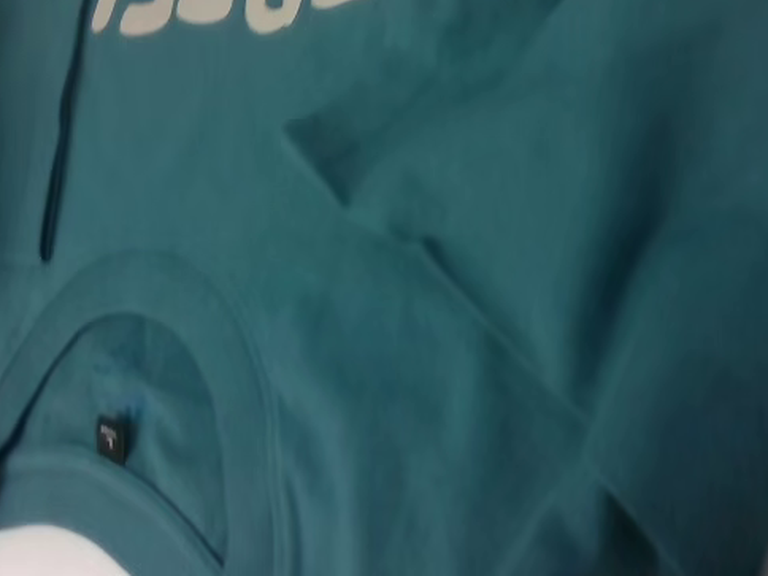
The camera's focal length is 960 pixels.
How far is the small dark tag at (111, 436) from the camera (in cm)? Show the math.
Actual size ~ 1.4 cm
Opposite edges: (111, 418), (111, 460)
Size in pixels = 460 - 418 = 42 px
Distance = focal length * actual size / size in pixels = 960 * 1.4 / 42 = 32.0 cm
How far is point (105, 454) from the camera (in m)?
0.334
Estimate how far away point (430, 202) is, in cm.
24.0
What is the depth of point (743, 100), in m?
0.188
